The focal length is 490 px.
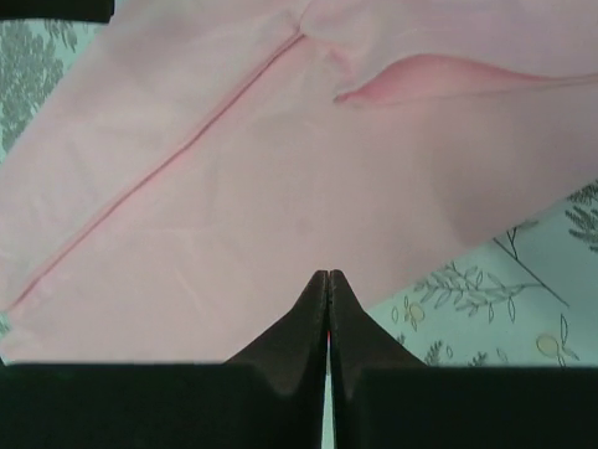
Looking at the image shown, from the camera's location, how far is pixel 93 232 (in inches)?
13.81

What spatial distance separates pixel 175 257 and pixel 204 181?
54 mm

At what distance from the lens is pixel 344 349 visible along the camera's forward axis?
0.285ft

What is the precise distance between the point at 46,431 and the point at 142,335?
31.8 cm

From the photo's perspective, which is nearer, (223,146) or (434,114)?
(434,114)

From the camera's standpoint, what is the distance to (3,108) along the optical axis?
0.403m

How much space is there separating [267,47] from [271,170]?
62mm

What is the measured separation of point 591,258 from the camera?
0.573ft

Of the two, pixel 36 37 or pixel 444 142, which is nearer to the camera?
pixel 444 142

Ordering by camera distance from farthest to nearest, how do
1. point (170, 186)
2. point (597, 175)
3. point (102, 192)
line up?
1. point (102, 192)
2. point (170, 186)
3. point (597, 175)

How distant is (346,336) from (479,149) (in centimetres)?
13.0

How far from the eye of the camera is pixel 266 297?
26.7cm

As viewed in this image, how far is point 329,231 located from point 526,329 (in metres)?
0.099

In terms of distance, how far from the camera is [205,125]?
0.914ft

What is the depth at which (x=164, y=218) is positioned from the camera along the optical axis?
306 mm

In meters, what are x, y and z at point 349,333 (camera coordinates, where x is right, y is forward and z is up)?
(0.010, 0.094, -0.021)

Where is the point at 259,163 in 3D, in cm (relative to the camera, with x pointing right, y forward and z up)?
(-2.0, 25.9, 3.2)

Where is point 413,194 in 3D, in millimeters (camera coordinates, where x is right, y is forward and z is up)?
(51, 212, 13)

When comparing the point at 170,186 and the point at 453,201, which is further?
the point at 170,186

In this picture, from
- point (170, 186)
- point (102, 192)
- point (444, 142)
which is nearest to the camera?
point (444, 142)

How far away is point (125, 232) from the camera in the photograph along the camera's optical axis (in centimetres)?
33.0

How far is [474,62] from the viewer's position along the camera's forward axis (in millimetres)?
191

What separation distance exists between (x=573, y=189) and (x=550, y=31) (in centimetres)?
6.0
